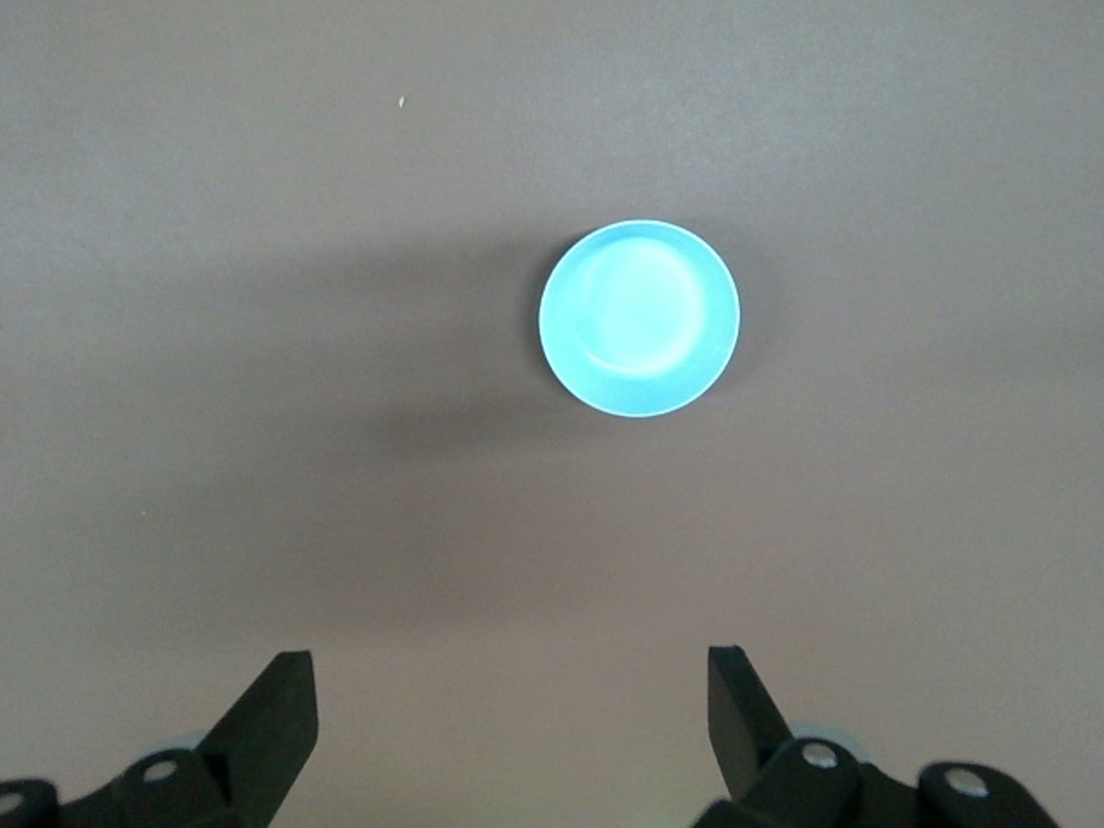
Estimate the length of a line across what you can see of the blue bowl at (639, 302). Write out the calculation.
True size ~ 12.1 cm
Opposite edges: (540, 319), (739, 319)
Size in the image = 739 - 540 = 199 px
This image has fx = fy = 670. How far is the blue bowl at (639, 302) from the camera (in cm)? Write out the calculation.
Distance = focal length * true size / size in the image = 670 * 12.1 / 199 = 40.7 cm
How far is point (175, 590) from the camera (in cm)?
53.1
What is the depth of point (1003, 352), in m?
0.437
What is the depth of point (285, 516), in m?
0.505
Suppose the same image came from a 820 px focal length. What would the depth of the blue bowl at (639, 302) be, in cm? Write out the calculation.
Distance = focal length * true size / size in the image = 820 * 12.1 / 199 = 49.9 cm
